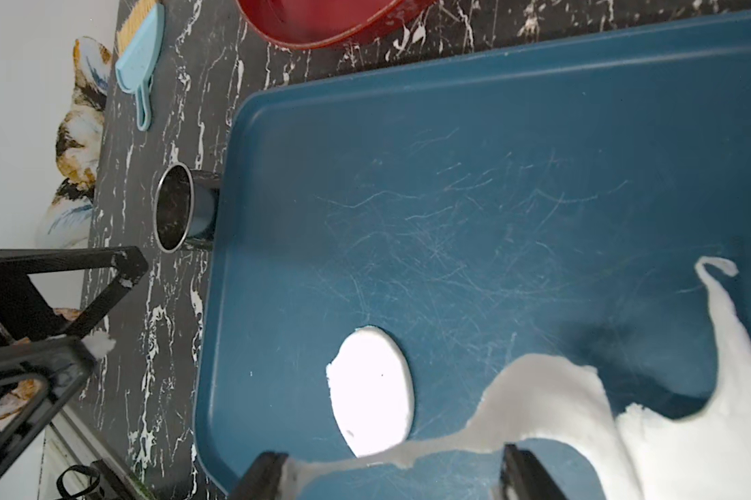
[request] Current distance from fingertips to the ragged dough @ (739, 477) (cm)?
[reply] approximately 12.2 centimetres
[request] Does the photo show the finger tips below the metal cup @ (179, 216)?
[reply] yes
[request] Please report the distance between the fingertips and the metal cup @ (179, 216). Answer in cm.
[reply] approximately 35.4 centimetres
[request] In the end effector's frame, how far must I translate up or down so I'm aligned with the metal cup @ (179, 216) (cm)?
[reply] 9.1 centimetres down
